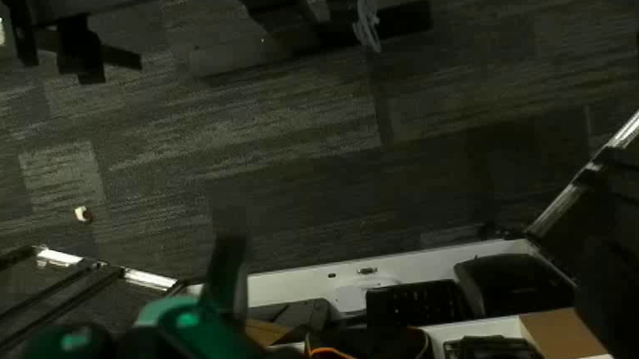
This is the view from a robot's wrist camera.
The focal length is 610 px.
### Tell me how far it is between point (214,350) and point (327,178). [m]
About 1.49 metres apart.

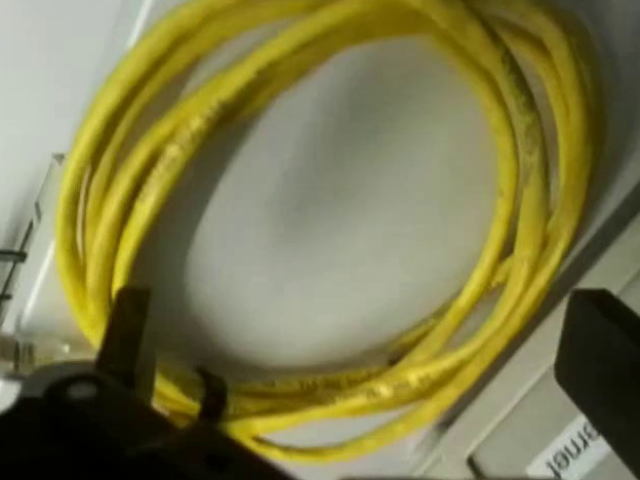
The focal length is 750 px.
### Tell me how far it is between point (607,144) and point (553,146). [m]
About 0.03 metres apart.

